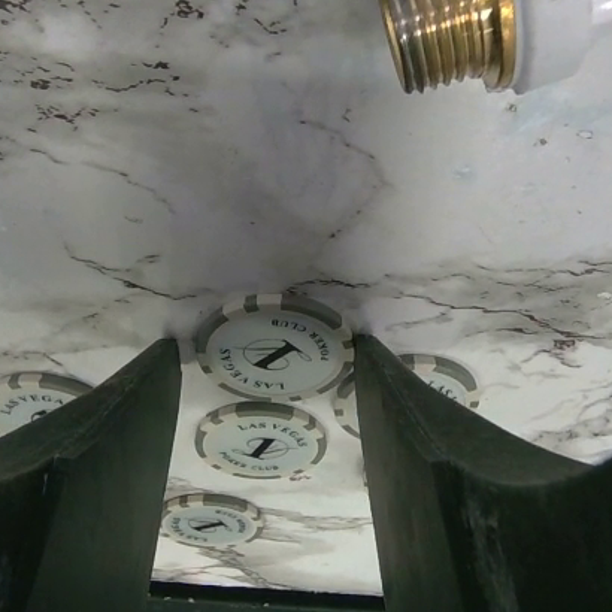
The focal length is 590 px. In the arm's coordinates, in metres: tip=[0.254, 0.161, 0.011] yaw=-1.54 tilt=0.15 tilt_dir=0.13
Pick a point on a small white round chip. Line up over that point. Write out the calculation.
Small white round chip: pixel (272, 347)
Going straight down, the gripper lands at: (266, 349)
Error right in the image: about 0.002 m
Error up in the image: about 0.003 m
Image right, in the arm's axes = (cos(yaw), sin(yaw)) = (cos(-1.54), sin(-1.54)) = (0.031, -1.000)
Image up, in the arm's axes = (-sin(yaw), cos(yaw)) = (1.000, 0.031)
Move = error right * image right + error up * image up = 0.002 * (0.031, -1.000) + 0.003 * (1.000, 0.031) = (0.003, -0.002) m
Goal = tip + move = (0.254, 0.161) + (0.003, -0.002) = (0.257, 0.159) m
Distance to move = sqrt(0.003^2 + (-0.002)^2) = 0.004 m
Lined up before moving (within 0.02 m)? 0.004 < 0.02, so yes
